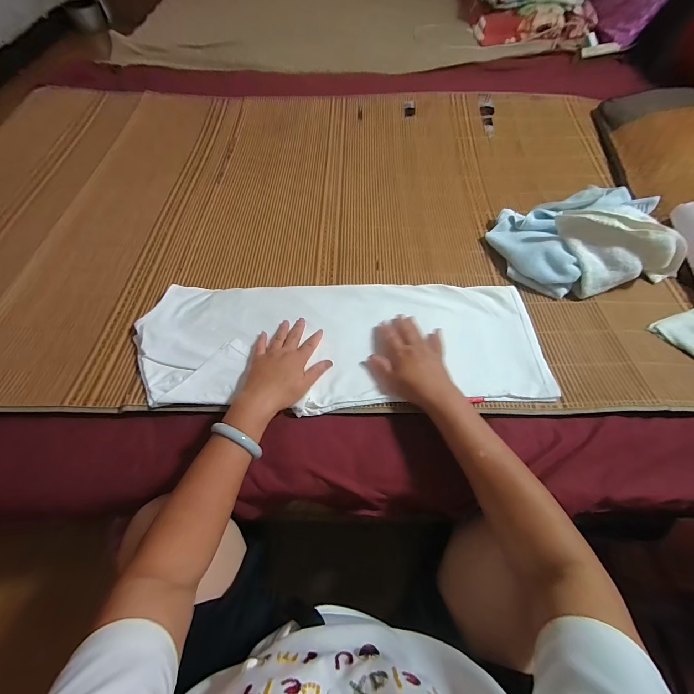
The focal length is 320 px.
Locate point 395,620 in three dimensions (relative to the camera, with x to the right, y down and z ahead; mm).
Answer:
(70, 392, 453)

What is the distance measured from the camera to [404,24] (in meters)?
1.369

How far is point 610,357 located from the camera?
52.1 centimetres

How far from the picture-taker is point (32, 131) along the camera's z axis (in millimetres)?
812

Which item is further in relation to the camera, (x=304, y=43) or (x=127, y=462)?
(x=304, y=43)

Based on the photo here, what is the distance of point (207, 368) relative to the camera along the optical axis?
0.502m

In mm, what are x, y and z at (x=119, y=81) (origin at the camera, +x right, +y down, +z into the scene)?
(-763, -889, 1058)

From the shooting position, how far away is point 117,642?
25.7 cm

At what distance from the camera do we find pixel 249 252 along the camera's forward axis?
666 millimetres

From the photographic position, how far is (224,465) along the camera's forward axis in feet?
1.299

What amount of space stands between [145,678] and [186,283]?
54.4cm

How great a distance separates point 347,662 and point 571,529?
26.5 centimetres

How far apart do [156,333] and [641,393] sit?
2.527 ft

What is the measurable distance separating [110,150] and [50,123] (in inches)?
7.08

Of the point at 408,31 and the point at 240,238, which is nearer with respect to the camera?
the point at 240,238

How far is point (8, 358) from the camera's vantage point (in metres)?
0.501

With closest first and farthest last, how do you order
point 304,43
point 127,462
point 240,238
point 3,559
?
point 127,462
point 240,238
point 3,559
point 304,43

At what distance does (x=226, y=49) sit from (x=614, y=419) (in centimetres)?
173.2

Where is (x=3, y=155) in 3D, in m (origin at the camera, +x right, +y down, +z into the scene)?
(-0.804, -0.448, 0.740)

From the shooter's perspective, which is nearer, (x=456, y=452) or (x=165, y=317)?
(x=456, y=452)

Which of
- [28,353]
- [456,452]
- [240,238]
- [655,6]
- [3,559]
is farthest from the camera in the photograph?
[655,6]

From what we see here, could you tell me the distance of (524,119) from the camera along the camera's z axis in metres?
0.919

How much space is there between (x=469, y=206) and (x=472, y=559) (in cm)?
72.2
